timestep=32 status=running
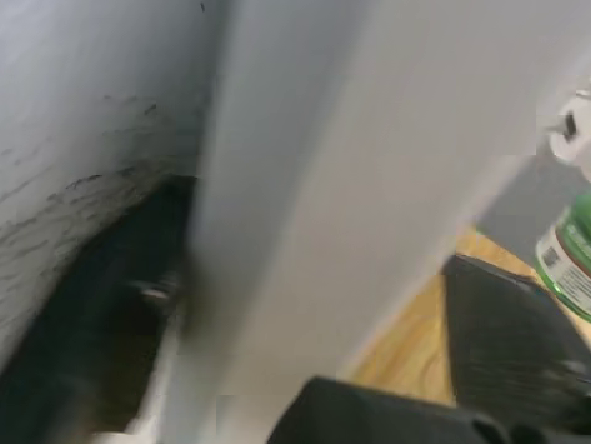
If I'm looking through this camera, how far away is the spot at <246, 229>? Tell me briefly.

Somewhere near 6.6 centimeters.

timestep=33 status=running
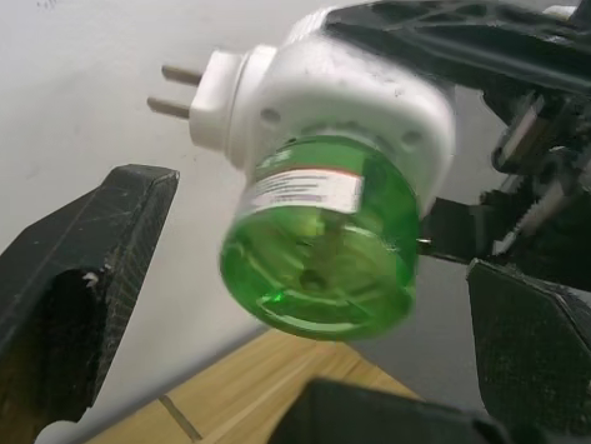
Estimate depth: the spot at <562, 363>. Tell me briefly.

Somewhere near 7.7 centimeters.

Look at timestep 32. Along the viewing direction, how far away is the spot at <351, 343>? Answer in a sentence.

It's roughly 7.7 centimeters from the lens.

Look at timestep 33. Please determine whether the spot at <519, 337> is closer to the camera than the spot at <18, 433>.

Nope.

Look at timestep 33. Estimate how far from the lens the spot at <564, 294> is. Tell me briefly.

Looks like 8.6 centimeters.

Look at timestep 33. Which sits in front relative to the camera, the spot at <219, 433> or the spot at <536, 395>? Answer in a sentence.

I'd say the spot at <536, 395>.

